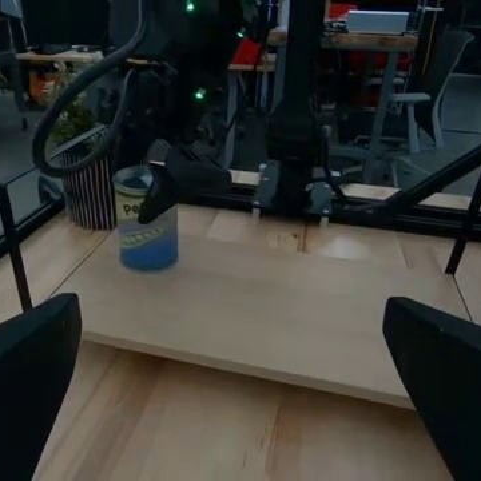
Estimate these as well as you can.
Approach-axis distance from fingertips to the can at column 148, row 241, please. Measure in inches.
13.0 inches from the fingertips.
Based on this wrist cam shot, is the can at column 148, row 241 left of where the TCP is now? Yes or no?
yes
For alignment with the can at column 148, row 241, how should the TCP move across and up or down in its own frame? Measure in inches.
It's 2.7 inches to the left and 3.8 inches down in the gripper's frame.
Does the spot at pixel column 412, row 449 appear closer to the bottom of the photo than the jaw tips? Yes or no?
Yes.
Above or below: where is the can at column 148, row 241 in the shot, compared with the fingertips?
In the shot, the can at column 148, row 241 is above the fingertips.
